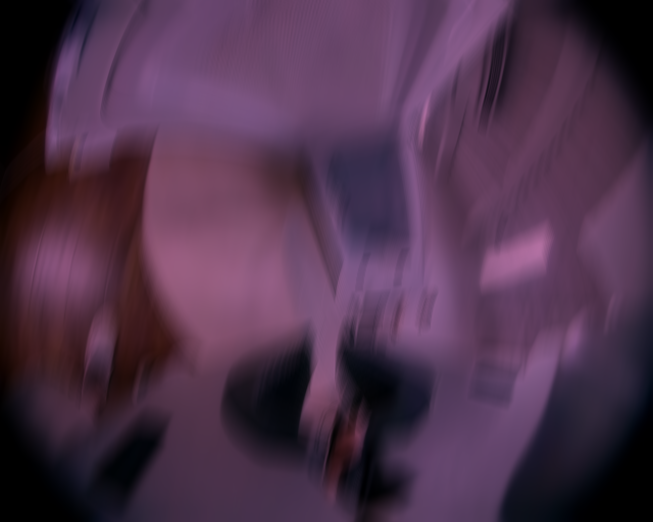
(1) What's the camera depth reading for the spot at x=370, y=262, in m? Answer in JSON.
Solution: {"answer_m": 0.399}
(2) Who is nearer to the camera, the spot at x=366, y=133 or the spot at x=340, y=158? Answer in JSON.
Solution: {"answer": "spot at x=366, y=133"}
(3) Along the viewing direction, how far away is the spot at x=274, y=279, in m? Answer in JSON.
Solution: {"answer_m": 0.209}
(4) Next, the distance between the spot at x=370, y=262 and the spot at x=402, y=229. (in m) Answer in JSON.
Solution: {"answer_m": 0.183}
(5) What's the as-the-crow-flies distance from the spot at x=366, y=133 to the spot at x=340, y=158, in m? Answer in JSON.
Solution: {"answer_m": 0.252}
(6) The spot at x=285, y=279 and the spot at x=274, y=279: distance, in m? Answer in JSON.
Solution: {"answer_m": 0.026}
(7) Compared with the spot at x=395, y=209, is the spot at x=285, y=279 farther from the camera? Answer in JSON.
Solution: {"answer": false}
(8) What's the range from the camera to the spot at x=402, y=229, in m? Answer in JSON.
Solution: {"answer_m": 0.469}
